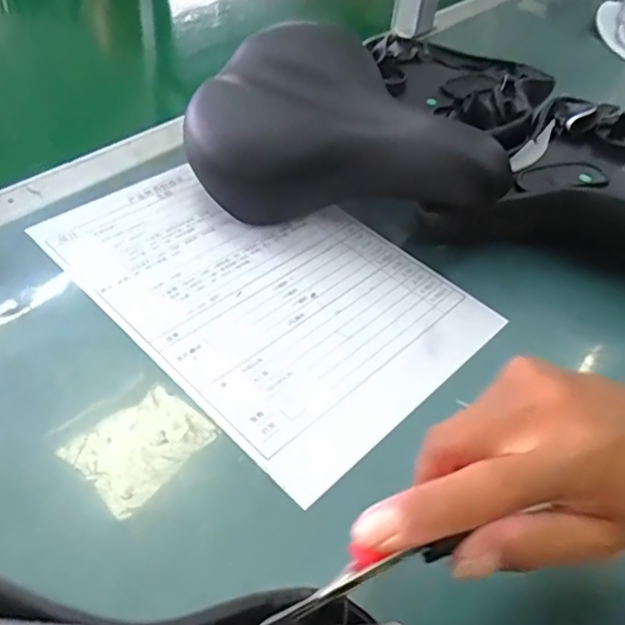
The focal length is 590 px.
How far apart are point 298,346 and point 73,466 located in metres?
0.15

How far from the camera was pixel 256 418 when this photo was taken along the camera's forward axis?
1.144ft

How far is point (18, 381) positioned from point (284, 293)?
0.18m

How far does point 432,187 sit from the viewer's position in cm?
43.4

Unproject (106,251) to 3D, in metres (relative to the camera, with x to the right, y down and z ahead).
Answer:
(-0.152, -0.045, 0.435)

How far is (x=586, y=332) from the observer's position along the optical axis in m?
0.50

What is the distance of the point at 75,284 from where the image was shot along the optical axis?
40.7 centimetres

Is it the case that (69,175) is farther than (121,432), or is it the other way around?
(69,175)

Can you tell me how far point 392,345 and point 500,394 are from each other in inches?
7.01

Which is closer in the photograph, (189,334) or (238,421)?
(238,421)

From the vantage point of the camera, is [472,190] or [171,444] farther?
[472,190]

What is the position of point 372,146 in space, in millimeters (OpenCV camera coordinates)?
(45, -125, 444)

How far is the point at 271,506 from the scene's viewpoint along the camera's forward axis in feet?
1.02

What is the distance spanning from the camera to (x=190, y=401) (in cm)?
35.0

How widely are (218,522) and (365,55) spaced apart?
386mm

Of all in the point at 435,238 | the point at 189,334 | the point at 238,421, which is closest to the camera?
the point at 238,421

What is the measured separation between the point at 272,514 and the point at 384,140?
279 millimetres

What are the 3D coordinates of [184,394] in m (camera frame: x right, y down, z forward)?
(-0.077, 0.049, 0.352)

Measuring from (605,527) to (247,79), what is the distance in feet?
1.35

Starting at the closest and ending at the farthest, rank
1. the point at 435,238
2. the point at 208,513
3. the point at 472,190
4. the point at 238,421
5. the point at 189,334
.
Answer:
the point at 208,513 → the point at 238,421 → the point at 189,334 → the point at 472,190 → the point at 435,238

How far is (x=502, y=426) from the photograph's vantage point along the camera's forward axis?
21.4 cm

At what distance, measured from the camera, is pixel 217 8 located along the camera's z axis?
0.78 metres

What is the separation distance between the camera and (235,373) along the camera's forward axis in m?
0.37
